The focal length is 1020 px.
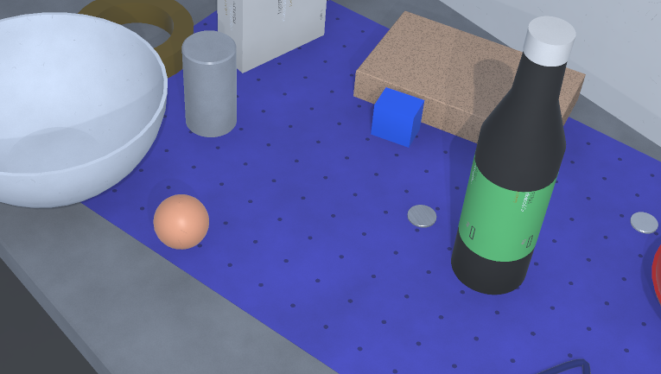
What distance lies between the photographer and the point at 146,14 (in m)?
0.987

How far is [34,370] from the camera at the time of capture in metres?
1.594

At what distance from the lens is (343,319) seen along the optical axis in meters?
0.762

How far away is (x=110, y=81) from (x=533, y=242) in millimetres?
387

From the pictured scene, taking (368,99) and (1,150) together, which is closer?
(1,150)

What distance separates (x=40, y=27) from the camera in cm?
86.8

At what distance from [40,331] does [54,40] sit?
0.879m

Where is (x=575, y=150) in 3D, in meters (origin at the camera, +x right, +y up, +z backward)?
(0.218, 0.032, -0.907)

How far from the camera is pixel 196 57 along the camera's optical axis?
32.78 inches

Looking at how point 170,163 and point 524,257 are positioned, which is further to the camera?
point 170,163

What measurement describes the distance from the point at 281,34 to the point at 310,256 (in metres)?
0.252

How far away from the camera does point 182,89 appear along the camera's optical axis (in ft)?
3.055

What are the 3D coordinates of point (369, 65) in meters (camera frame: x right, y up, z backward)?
(0.035, 0.110, -0.922)

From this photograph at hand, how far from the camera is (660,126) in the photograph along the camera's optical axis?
1274 mm

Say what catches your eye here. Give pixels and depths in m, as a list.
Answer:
- box (448,74): 0.920 m
- coin (422,216): 0.837 m
- ball (181,221): 0.769 m

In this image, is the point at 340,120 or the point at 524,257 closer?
the point at 524,257

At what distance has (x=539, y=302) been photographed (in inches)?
30.88

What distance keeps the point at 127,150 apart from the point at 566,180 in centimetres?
37.5
